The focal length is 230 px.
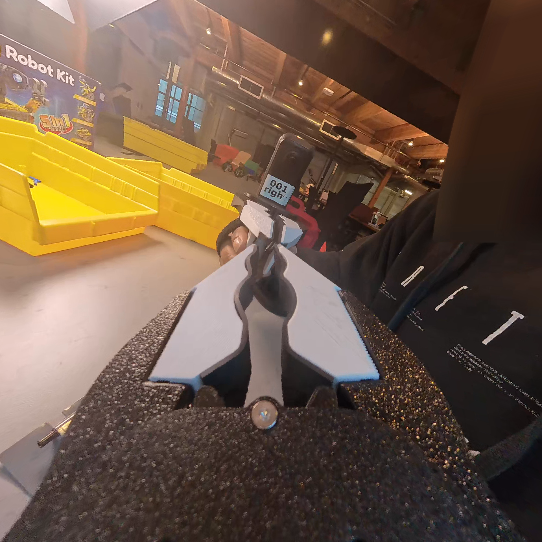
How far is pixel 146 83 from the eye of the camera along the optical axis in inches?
153.44

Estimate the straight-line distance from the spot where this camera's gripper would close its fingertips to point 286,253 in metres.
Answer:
0.03

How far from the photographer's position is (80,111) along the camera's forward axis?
20.32 inches

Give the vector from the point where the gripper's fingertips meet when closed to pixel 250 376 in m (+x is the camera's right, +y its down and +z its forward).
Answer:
(-0.022, 0.130, 0.095)

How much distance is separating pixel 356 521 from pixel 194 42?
249.05 inches

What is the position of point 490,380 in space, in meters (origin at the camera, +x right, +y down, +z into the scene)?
(0.160, 0.080, 0.166)

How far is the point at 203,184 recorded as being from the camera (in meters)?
0.65

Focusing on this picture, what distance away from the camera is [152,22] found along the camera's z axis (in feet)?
12.95

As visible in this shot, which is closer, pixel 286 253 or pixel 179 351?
pixel 179 351

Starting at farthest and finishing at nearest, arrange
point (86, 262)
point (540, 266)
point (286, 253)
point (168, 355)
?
point (86, 262) > point (540, 266) > point (286, 253) > point (168, 355)

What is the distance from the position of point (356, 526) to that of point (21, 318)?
0.30 meters

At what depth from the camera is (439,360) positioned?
199 mm

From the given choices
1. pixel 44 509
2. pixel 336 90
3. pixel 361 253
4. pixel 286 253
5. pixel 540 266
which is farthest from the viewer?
pixel 336 90

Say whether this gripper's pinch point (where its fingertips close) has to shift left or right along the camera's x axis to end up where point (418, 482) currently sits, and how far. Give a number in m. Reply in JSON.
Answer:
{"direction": "right", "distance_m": 0.028}

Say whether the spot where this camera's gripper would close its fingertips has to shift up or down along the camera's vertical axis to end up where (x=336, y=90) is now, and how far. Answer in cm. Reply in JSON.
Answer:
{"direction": "up", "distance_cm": 369.2}

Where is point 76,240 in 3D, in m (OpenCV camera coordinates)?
(-0.273, -0.043, 0.319)

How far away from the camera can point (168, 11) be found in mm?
3996

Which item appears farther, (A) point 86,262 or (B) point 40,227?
(A) point 86,262

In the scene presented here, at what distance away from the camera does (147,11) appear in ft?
12.78

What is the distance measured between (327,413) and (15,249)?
40.6 centimetres

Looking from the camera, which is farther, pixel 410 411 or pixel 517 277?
pixel 517 277

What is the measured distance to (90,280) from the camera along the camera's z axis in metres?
0.29

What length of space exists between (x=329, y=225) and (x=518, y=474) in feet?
3.67

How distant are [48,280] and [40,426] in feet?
0.58

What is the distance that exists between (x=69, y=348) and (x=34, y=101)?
0.55 metres

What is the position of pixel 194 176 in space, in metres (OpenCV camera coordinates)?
(-0.329, -0.409, 0.979)

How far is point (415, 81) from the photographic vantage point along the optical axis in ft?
10.83
